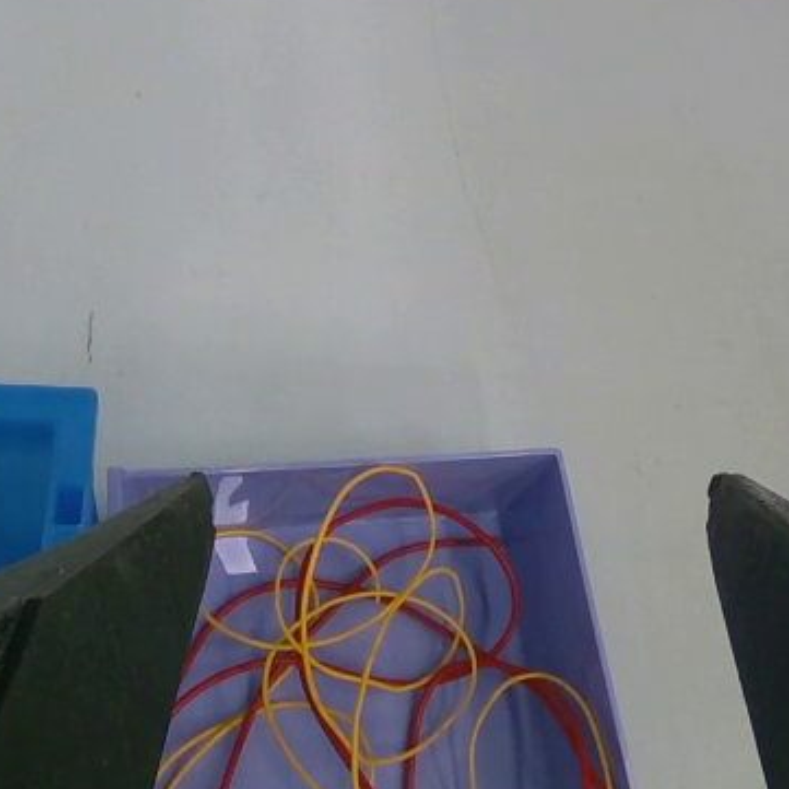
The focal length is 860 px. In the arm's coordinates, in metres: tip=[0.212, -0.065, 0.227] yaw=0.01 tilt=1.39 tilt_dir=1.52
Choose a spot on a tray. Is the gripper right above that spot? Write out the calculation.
Tray: at (573, 543)
Going straight down, the gripper lands at: (304, 680)
Error right in the image ≈ 0.092 m
Error up in the image ≈ 0.049 m
Image right, in the arm's axes = (cos(yaw), sin(yaw)) = (cos(0.01), sin(0.01)) = (1.000, 0.010)
Image up, in the arm's axes = (-sin(yaw), cos(yaw)) = (-0.010, 1.000)
Move = error right · image right + error up · image up = 0.092 · (1.000, 0.010) + 0.049 · (-0.010, 1.000) = (0.092, 0.050) m
Goal = tip + move = (0.212, -0.065) + (0.092, 0.050) = (0.304, -0.015) m
Length of the move = √(0.092² + 0.050²) = 0.105 m
Lined up (within 0.02 m)? 0.105 ≥ 0.02, so no
